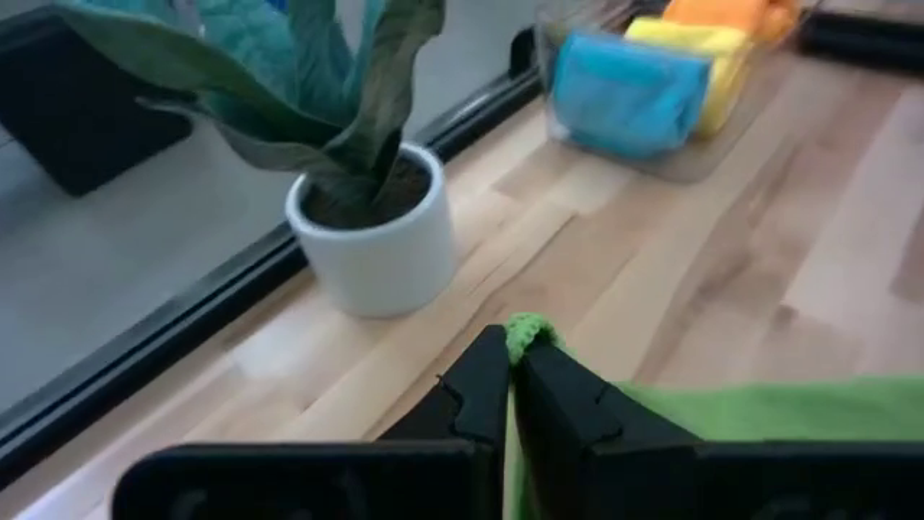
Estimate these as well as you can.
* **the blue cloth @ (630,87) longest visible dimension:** 112 millimeters
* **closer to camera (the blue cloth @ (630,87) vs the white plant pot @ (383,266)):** the white plant pot
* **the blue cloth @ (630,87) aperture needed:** 80 millimeters
